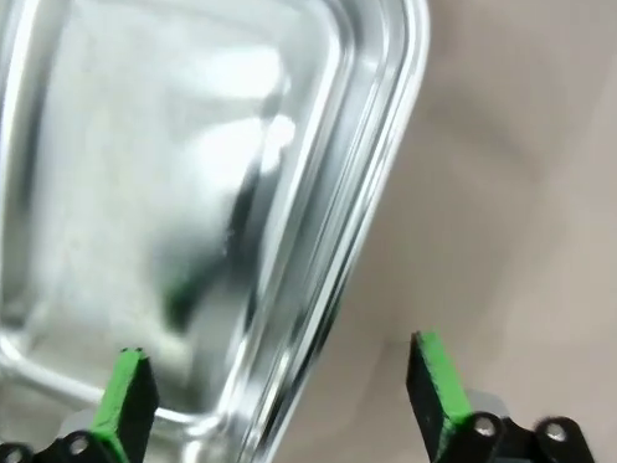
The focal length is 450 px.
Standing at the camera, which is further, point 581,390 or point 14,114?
point 581,390

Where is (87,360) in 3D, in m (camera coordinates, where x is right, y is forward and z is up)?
(-0.089, 0.162, -0.052)

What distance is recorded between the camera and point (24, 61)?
4.91 inches

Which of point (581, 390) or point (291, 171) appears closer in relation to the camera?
point (291, 171)

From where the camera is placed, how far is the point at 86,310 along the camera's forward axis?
0.507ft

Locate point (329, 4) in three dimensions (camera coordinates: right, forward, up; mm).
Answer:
(7, 120, 66)

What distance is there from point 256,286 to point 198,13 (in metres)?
0.090

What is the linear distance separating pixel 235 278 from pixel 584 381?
0.514 ft

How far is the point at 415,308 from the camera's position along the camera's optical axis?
0.154 metres

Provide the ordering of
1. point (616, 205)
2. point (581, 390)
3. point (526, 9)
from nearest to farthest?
1. point (526, 9)
2. point (616, 205)
3. point (581, 390)

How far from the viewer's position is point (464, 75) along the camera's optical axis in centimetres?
12.7

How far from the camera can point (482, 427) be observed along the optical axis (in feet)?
0.292

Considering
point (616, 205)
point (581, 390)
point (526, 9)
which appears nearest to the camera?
point (526, 9)

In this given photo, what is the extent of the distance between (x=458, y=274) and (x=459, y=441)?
0.073 meters

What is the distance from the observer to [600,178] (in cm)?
13.7

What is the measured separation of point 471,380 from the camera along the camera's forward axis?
0.541ft

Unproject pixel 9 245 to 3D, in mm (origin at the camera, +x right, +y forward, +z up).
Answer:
(-115, 148, -4)

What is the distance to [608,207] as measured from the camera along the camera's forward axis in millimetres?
141

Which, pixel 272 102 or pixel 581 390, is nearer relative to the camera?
pixel 272 102

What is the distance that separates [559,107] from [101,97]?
5.85 inches

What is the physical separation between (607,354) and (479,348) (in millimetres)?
67

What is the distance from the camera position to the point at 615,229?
0.470 feet

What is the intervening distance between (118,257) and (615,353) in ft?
0.680
